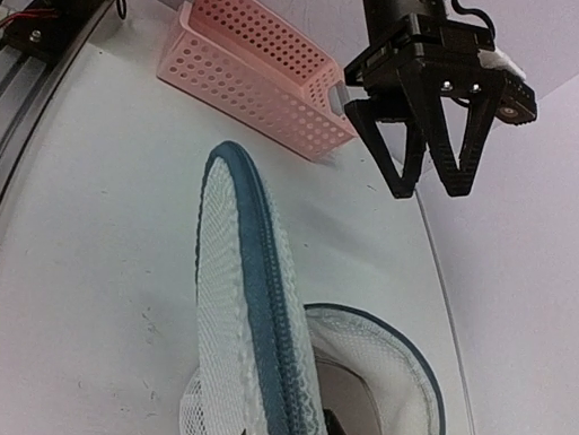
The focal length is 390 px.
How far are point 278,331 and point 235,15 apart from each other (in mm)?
604

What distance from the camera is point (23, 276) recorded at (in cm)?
23.1

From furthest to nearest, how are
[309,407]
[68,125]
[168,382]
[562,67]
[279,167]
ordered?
[562,67]
[279,167]
[68,125]
[168,382]
[309,407]

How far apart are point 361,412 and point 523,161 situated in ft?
2.257

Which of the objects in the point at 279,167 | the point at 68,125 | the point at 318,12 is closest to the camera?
the point at 68,125

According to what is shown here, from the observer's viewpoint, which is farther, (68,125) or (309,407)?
(68,125)

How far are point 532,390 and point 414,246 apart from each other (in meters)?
0.349

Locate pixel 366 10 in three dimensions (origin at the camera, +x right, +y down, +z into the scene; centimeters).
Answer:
(5.1, -13.9, 23.2)

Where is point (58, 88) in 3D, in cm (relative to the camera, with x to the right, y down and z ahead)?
(-22.9, -13.0, 32.5)

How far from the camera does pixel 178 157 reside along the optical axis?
0.398 metres

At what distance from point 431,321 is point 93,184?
1.796ft

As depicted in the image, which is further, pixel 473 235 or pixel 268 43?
pixel 473 235

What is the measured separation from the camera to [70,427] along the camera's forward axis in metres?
0.203

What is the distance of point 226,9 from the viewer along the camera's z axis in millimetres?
549

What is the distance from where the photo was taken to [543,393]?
0.522 meters

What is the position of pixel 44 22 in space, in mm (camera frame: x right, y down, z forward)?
(-260, -210, 321)

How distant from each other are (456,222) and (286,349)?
2.686 ft

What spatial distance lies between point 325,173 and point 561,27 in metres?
0.579

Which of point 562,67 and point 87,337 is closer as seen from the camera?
point 87,337

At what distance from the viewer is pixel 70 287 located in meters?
0.255

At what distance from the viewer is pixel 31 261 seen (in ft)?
0.790

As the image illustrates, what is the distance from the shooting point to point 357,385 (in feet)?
0.895

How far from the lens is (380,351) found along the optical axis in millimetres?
254
